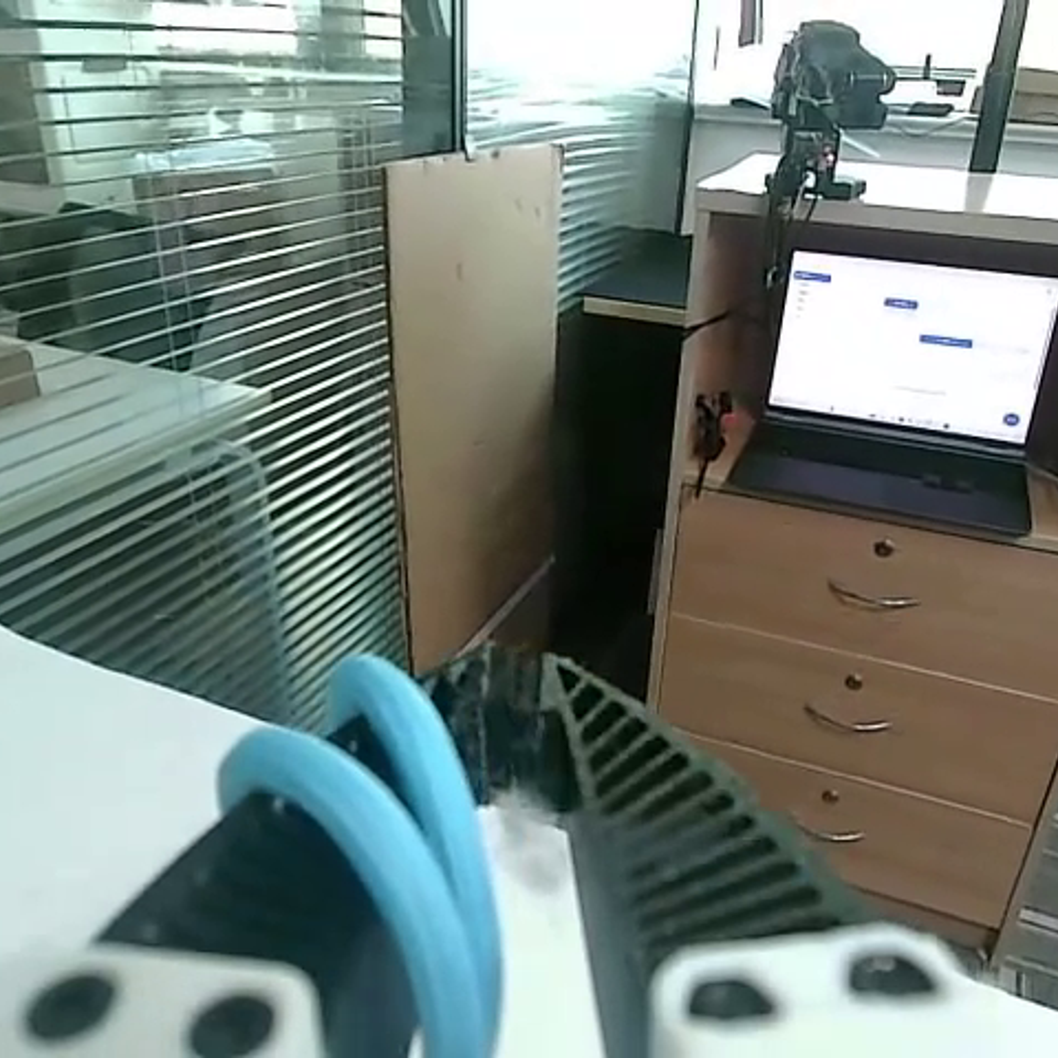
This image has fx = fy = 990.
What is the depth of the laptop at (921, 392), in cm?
119.5
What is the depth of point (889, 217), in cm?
100.2
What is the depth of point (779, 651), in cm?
124.1
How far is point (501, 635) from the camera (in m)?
1.51
